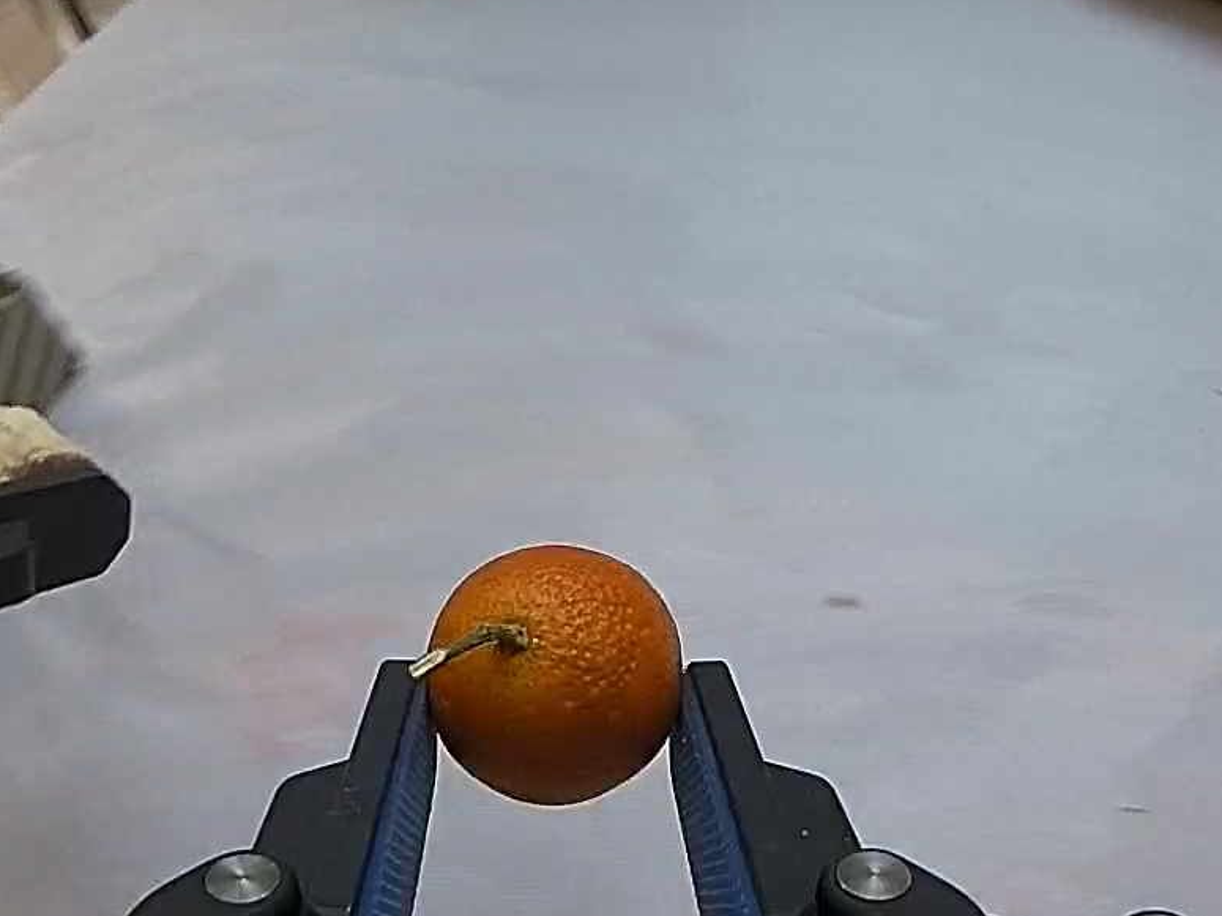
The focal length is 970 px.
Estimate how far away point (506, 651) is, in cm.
11.0
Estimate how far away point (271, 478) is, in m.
0.232
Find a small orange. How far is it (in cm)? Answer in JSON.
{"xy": [557, 703], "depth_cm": 10.7}
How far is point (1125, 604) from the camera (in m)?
0.170
